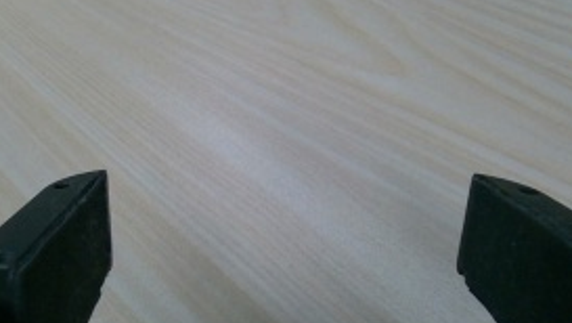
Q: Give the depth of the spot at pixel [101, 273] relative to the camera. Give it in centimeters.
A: Maybe 9.0 cm.
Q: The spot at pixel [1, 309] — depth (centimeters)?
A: I'd estimate 5.9 cm.
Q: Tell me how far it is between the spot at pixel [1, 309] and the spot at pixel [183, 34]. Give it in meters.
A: I get 0.163 m.
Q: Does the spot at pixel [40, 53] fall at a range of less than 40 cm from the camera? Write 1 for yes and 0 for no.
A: 1
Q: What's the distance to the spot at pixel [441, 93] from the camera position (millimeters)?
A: The camera is 178 mm from the spot at pixel [441, 93].
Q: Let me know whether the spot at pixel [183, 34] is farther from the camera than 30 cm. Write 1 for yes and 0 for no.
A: 0
